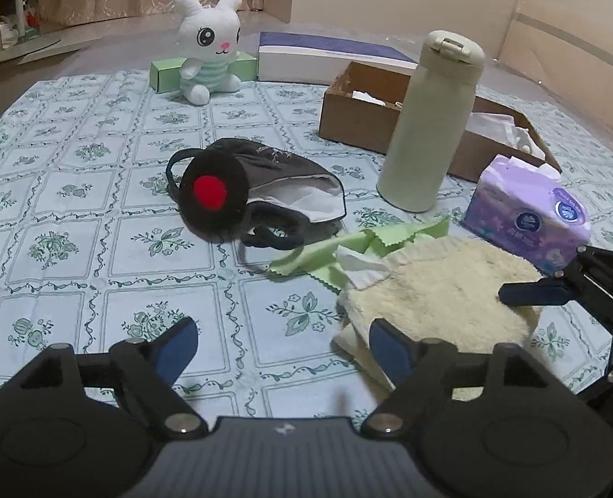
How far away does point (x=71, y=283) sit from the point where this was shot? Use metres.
0.216 m.

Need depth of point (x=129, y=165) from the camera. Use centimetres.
33.8 cm.

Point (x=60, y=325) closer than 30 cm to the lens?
Yep.

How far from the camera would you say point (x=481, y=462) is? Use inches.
1.8 in.

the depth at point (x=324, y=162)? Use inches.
15.4 in.

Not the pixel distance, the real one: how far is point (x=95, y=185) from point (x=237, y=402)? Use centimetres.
26.3 cm.

